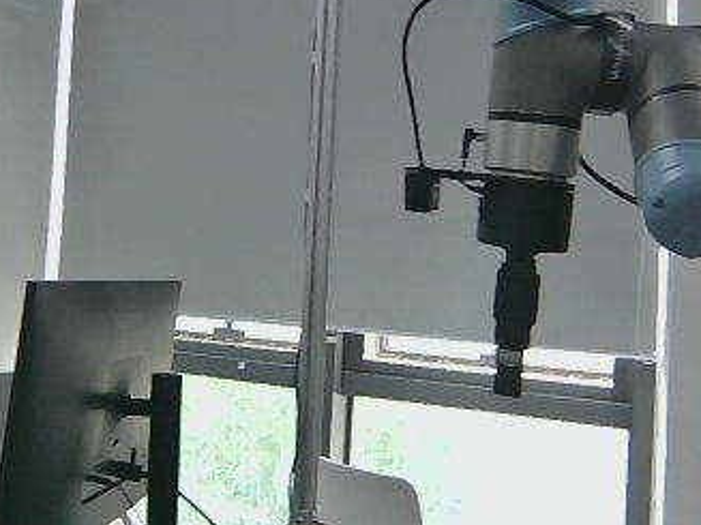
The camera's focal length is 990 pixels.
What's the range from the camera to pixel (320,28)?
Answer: About 154 cm
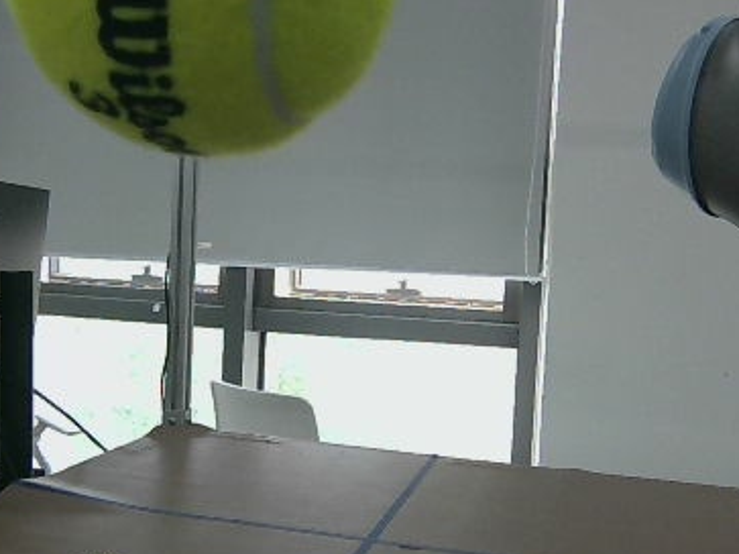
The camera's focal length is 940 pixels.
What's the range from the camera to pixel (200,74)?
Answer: About 15 cm
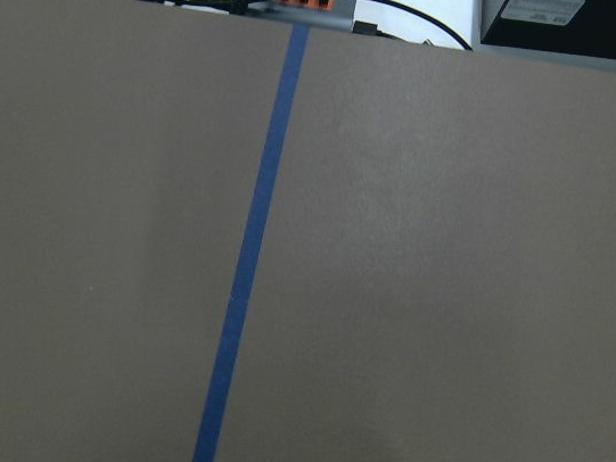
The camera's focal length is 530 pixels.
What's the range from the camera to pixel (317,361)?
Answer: About 28 cm
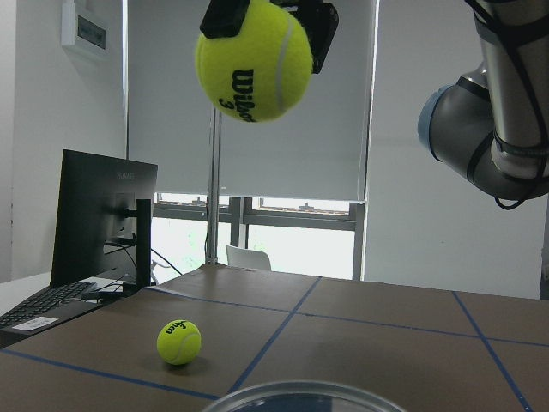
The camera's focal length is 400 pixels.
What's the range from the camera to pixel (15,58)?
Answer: About 201 cm
